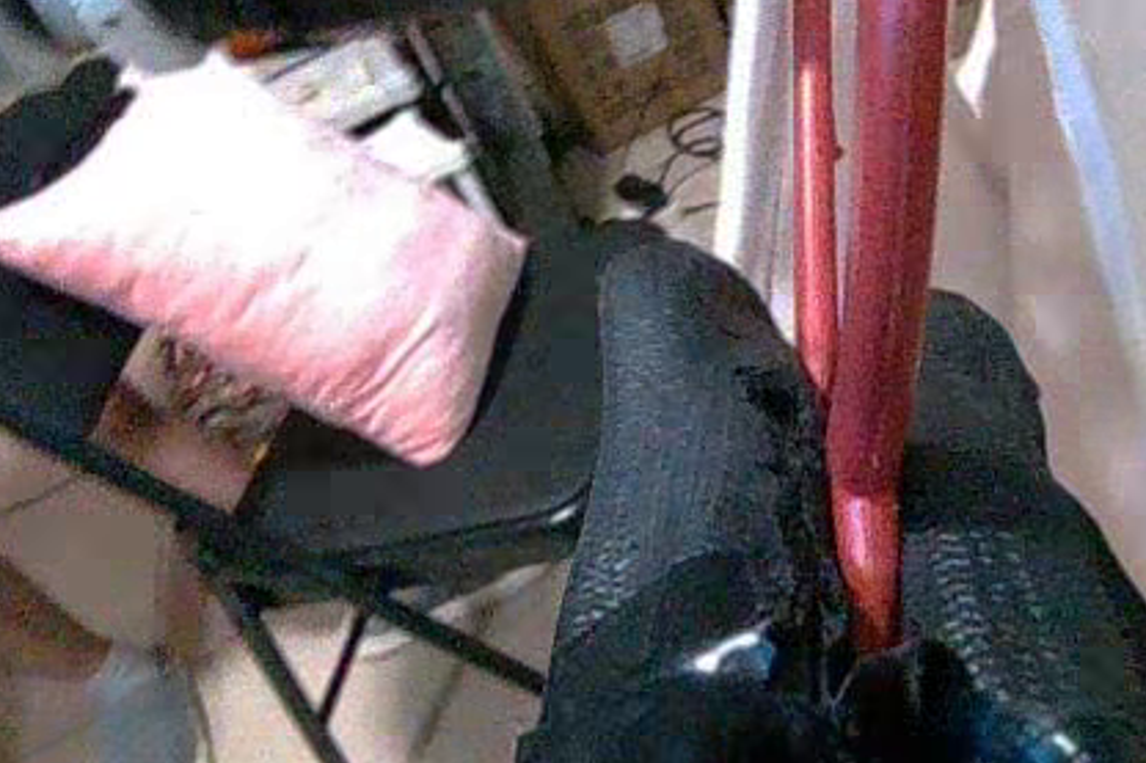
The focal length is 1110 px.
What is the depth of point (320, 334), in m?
0.865
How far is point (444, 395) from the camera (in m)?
0.904
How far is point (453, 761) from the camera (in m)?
1.113
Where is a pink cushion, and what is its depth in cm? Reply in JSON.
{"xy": [221, 221], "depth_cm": 83.8}
